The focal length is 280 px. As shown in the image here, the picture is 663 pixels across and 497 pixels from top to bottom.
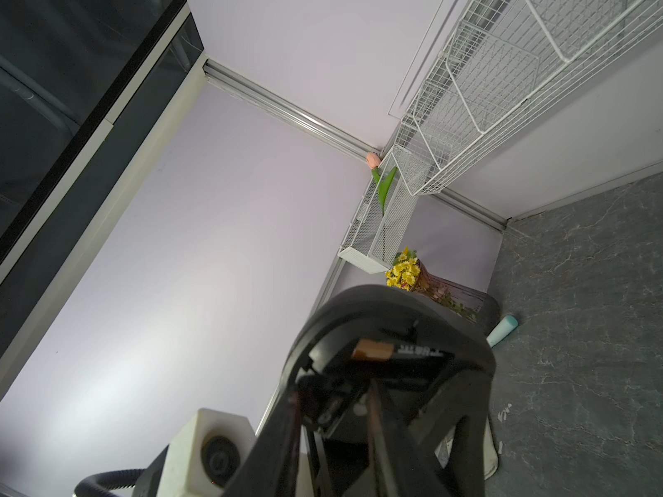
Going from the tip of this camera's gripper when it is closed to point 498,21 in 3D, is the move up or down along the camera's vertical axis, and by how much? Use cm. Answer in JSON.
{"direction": "up", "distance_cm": 34.3}

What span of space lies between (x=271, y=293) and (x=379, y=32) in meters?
0.559

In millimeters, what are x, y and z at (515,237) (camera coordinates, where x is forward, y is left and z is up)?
(704, -467, 26)

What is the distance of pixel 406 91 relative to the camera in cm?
54.9

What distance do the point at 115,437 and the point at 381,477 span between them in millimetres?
802

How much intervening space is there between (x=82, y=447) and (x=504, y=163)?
108.9 cm

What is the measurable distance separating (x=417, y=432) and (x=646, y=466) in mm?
426

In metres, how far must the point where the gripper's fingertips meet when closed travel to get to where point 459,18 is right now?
0.497

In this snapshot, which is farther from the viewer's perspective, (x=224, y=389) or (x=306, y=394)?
(x=224, y=389)

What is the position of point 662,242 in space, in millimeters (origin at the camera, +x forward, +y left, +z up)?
(393, -470, 8)

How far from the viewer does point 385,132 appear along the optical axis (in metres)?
0.688

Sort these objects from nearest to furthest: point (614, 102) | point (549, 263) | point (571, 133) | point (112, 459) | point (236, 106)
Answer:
1. point (614, 102)
2. point (571, 133)
3. point (549, 263)
4. point (112, 459)
5. point (236, 106)

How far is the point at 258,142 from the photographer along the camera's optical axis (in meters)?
0.770

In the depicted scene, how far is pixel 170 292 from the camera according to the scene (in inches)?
26.72

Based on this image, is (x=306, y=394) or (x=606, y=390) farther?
(x=606, y=390)

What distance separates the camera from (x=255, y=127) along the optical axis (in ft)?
2.546

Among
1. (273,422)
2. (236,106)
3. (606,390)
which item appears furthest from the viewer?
(236,106)

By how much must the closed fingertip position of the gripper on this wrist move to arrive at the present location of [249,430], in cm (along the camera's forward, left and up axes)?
(2.8, 3.7, -2.6)

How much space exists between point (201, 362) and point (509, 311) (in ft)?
2.333

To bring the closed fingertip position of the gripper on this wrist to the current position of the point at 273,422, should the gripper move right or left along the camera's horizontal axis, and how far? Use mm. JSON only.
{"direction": "left", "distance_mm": 17}

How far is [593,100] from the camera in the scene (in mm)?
426

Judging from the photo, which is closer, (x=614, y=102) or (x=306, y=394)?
(x=306, y=394)

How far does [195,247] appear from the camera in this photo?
27.69 inches

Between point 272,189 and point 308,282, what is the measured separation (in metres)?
0.253

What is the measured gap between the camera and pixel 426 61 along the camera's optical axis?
18.60 inches

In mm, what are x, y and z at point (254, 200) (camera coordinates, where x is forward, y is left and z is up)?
(741, 205, 120)

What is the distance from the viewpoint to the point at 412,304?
9.7cm
